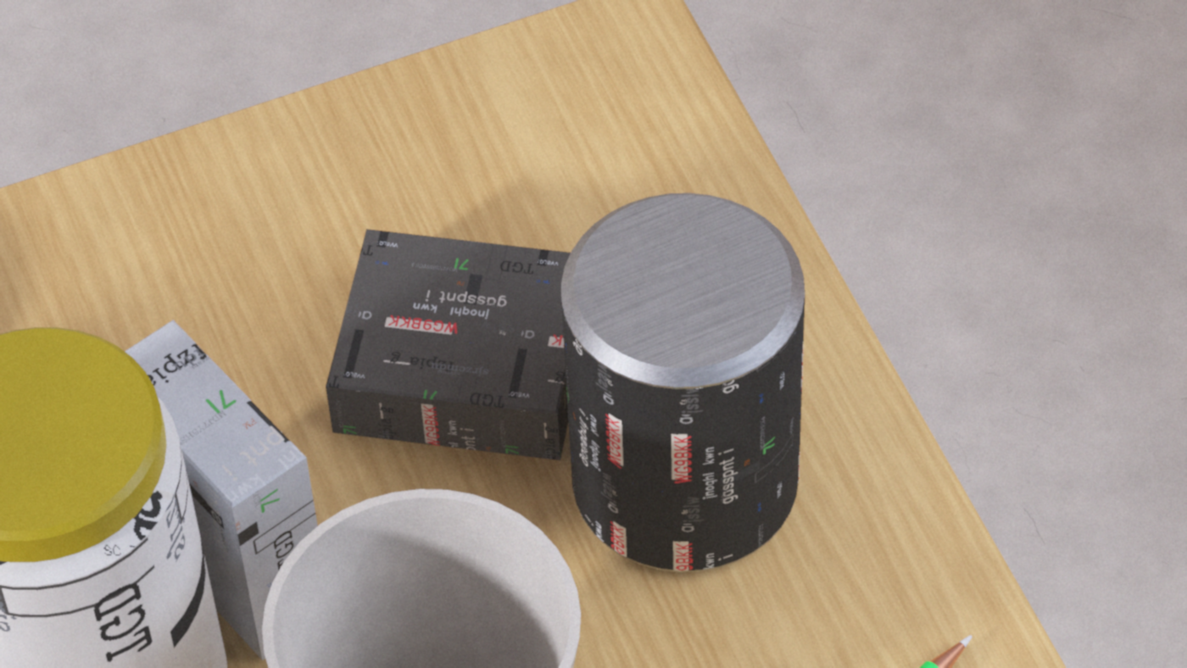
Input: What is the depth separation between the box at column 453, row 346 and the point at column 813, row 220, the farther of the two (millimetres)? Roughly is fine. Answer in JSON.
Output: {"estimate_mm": 1104}
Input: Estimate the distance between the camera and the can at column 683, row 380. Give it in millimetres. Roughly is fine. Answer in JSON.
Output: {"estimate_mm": 1050}
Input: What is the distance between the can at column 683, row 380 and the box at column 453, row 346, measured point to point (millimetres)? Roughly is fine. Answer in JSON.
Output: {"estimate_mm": 131}
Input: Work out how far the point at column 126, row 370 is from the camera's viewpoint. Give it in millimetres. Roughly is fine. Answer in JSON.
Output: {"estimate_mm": 1008}
